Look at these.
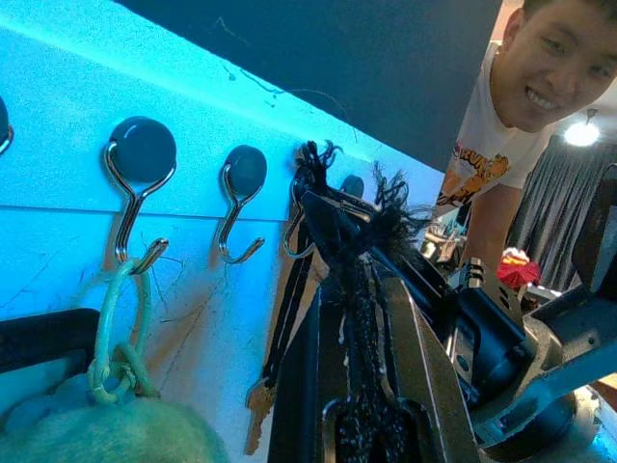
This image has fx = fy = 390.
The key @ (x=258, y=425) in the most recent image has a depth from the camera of 20.5 centimeters.
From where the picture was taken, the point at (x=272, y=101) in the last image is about 14.6 centimeters away.
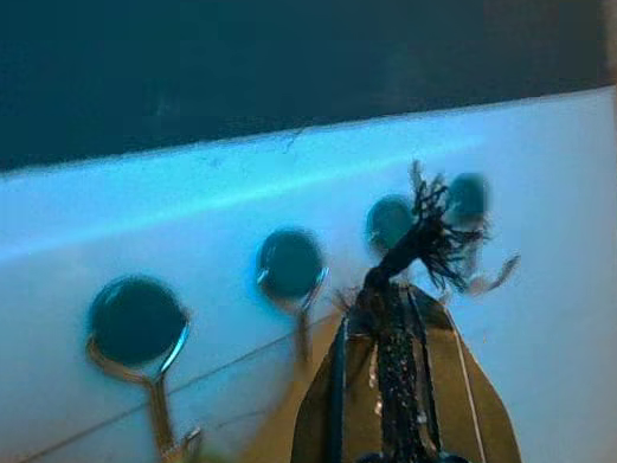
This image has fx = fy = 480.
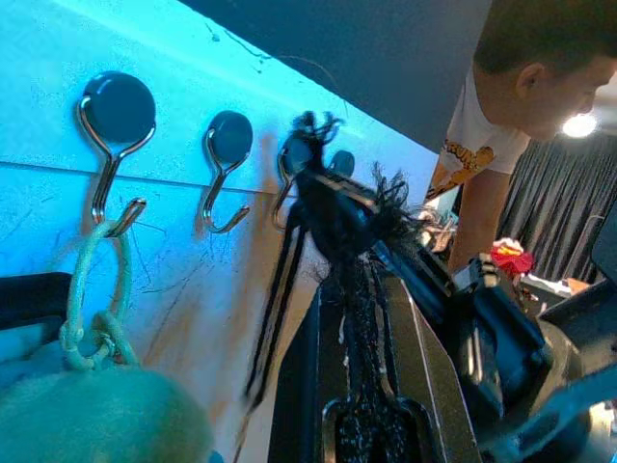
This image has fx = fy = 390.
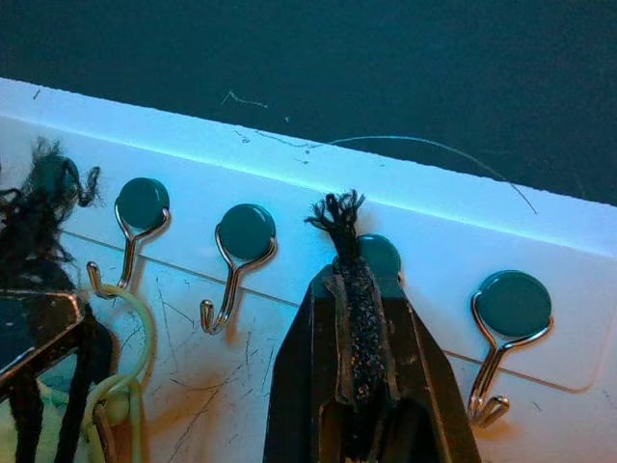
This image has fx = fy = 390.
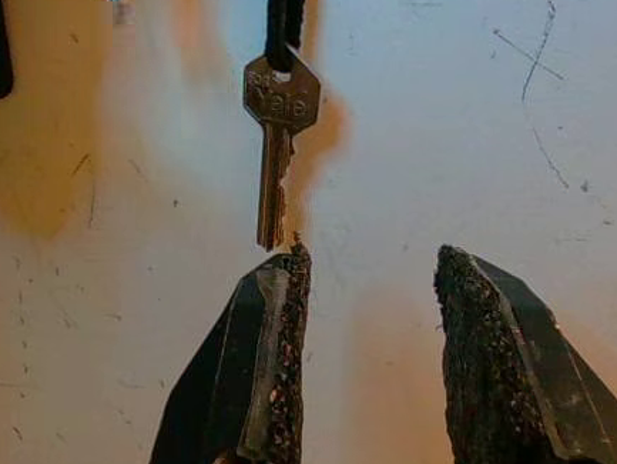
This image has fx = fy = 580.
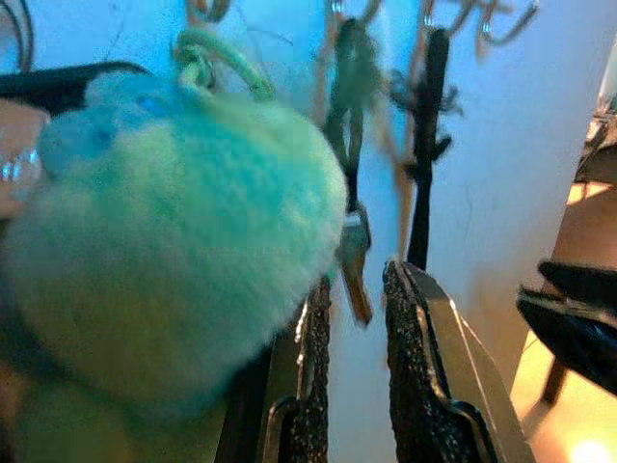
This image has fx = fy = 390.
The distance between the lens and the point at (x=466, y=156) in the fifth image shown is 14.2 centimeters.
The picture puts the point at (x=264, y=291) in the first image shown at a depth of 17.7 centimeters.
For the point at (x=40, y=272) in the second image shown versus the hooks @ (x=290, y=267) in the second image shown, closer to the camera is the point at (x=40, y=272) in the second image shown.
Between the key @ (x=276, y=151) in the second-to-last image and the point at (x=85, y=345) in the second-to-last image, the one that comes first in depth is the key @ (x=276, y=151) in the second-to-last image.
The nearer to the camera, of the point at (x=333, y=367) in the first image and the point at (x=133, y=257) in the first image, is the point at (x=333, y=367) in the first image.
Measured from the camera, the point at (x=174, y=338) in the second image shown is 10.7 centimeters away.
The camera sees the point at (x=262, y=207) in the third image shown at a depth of 16.6 centimeters.
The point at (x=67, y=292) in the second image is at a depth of 9.8 centimeters.
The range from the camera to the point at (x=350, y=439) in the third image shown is 6.3 centimeters.
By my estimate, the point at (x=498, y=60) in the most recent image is 17.1 centimeters from the camera.
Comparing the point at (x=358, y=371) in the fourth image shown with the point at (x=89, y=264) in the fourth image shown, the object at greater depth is the point at (x=89, y=264) in the fourth image shown.
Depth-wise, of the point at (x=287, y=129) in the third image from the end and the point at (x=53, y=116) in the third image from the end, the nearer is the point at (x=287, y=129) in the third image from the end.
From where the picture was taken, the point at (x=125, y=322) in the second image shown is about 10.2 centimeters away.
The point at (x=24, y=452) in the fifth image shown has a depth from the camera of 22.4 centimeters.
